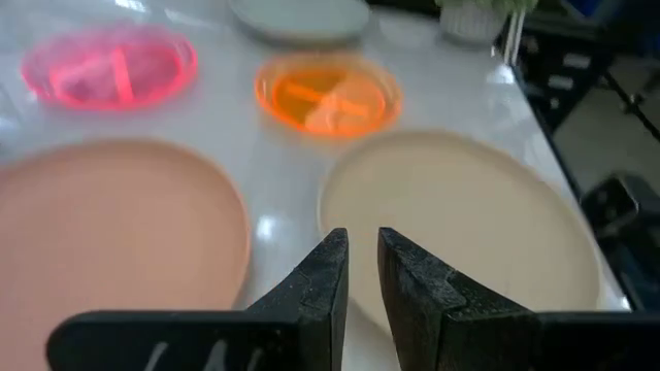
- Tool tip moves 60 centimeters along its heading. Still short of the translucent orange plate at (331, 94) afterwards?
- No
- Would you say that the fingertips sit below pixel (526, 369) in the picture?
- No
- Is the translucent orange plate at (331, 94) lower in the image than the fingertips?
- No
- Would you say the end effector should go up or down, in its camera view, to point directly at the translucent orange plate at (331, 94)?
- Up
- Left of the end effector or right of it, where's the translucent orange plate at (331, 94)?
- Left
